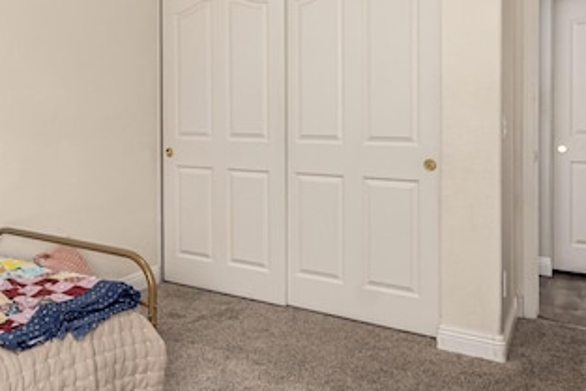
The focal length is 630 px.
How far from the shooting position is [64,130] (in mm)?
3408

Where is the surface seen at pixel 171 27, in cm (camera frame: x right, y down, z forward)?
(-79, -109, 393)

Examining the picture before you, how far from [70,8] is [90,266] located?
151cm

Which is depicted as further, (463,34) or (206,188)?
(206,188)

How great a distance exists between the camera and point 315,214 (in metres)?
3.67

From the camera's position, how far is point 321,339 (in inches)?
132

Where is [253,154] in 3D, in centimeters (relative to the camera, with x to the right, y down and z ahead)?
(-24, -25, 379)

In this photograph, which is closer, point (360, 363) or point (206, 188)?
point (360, 363)

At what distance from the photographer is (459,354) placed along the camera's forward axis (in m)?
3.26

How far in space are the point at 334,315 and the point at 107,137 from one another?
1659mm

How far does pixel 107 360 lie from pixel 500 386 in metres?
1.67

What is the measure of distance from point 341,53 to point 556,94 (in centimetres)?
208

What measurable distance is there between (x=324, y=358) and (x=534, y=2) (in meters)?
2.12

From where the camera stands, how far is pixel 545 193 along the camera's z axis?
4.89m

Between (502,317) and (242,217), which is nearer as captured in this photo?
(502,317)

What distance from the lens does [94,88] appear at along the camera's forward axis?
3.55 meters

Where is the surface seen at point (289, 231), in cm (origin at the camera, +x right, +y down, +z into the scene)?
(-4, 20, 378)

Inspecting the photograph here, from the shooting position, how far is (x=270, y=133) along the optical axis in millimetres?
3715

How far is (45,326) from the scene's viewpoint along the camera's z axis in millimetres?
2078

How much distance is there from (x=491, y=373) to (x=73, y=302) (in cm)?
187

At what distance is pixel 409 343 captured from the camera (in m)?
3.36
